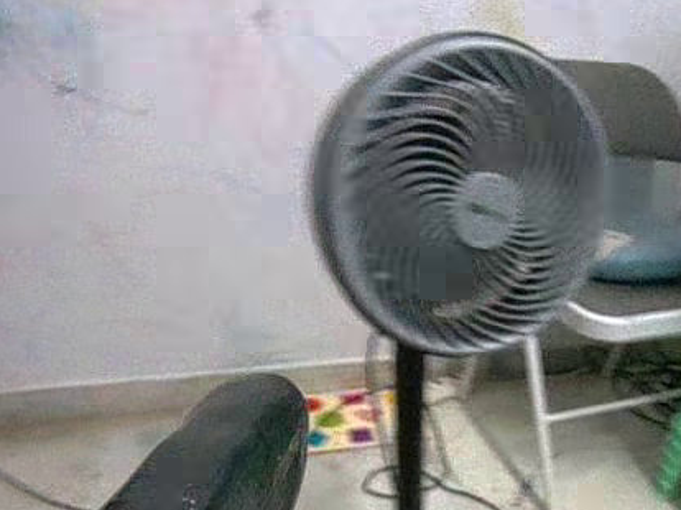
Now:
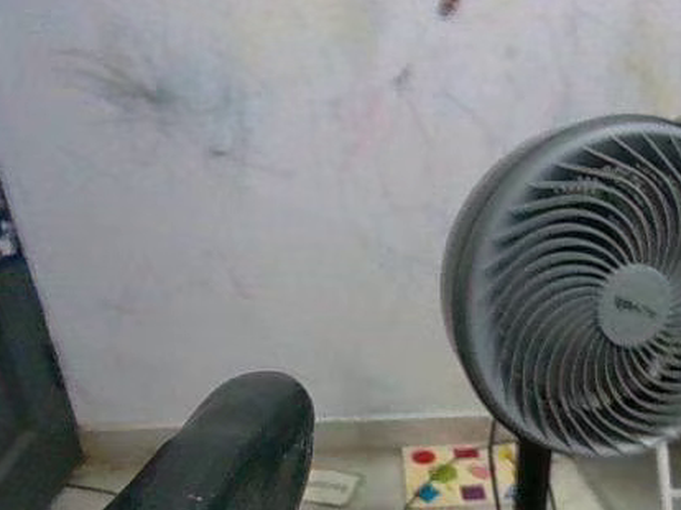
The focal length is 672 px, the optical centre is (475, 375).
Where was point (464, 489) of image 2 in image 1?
[352, 433]
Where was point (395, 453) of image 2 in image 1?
hidden
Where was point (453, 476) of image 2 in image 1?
[340, 421]
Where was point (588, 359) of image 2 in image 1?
[448, 263]
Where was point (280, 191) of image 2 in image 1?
[137, 132]
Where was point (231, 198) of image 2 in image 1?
[82, 139]
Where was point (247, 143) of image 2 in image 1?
[96, 80]
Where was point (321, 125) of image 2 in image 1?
[178, 62]
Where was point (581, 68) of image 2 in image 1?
[442, 9]
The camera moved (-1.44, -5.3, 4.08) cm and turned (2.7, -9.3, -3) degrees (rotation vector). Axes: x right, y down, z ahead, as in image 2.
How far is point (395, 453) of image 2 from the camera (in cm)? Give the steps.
Same point in image 1: hidden, so can't triangulate
Depth ≈ 133.5 cm
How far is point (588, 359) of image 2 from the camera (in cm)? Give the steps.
Same point in image 1: (448, 263)
Lens distortion: small
With the camera's turn undone = (448, 263) rotated by (-2.7, 9.3, 3) degrees = (562, 296)
Disparity in y = 296 − 359 = -63 px
Pixels from centre = 296 − 375 = -79 px
Depth = (focal length × move down − pixels from centre × move ahead) / disparity = (672 × (-5.3) − (-79) × 4.08) / (-63) = (-3561.6 − (-322.32)) / (-63) = -3239.28 / (-63) = 51.4 cm
